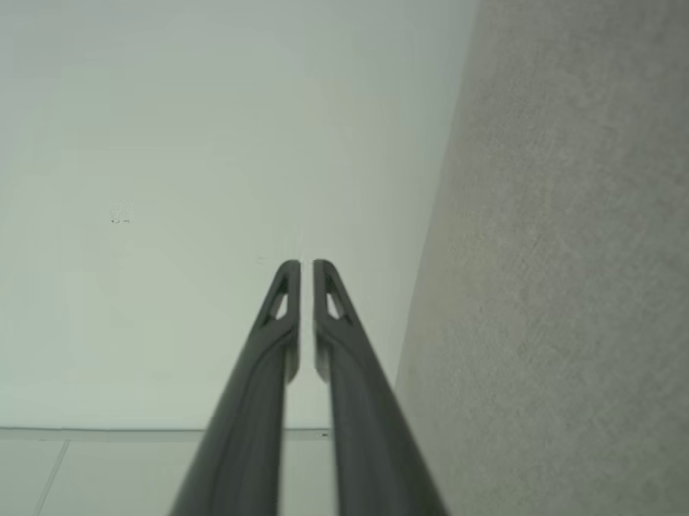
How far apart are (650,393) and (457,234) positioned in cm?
19.5

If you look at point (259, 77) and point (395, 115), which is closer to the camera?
point (259, 77)

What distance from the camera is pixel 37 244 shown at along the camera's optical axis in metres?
0.631

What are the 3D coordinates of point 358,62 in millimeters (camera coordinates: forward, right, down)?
(511, 20, -273)

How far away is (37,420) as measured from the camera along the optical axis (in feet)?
3.085

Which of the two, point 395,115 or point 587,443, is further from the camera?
point 395,115

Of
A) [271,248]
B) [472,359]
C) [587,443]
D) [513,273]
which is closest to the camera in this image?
[587,443]

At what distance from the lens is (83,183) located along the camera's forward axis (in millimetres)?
576

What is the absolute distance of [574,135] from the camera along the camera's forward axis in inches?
7.60

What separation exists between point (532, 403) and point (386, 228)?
1.550ft

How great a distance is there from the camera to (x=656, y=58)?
148 mm

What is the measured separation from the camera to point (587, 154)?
18.5 centimetres

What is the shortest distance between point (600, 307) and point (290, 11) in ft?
1.599

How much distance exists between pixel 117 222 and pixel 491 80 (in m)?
0.628

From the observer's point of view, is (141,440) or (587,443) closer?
(587,443)

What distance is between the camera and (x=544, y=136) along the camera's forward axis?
0.215m

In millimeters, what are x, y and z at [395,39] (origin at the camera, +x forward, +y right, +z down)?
(498, 68, -296)

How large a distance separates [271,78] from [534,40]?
386 millimetres

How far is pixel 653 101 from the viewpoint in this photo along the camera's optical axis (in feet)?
0.495

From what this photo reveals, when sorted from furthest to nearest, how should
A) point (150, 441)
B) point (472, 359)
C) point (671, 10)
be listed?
point (150, 441) → point (472, 359) → point (671, 10)

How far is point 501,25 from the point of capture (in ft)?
0.844

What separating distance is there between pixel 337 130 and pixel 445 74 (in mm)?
168

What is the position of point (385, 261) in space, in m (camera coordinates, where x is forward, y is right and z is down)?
(0.726, 0.077, 0.005)
